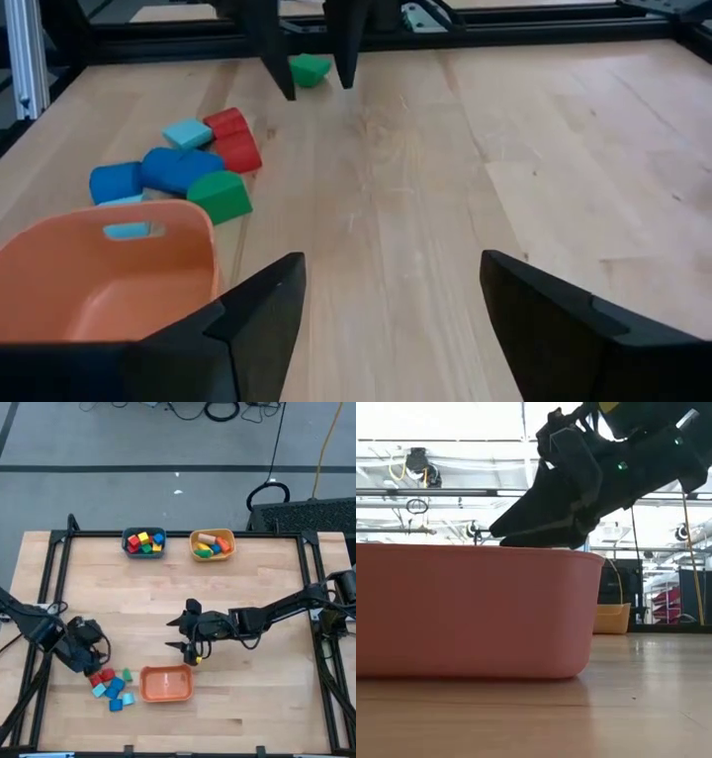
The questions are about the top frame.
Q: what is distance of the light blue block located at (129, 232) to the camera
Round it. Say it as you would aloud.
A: twenty centimetres
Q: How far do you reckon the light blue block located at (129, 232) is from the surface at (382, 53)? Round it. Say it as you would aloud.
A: thirty-four centimetres
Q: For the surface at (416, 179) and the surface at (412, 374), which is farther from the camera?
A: the surface at (416, 179)
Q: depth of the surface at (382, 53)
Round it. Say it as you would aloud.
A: forty-three centimetres
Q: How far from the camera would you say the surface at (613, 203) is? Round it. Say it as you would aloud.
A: twenty-seven centimetres
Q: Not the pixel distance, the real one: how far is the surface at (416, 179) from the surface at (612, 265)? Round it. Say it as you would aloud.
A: fourteen centimetres
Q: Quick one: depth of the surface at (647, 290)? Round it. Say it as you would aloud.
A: twenty-two centimetres
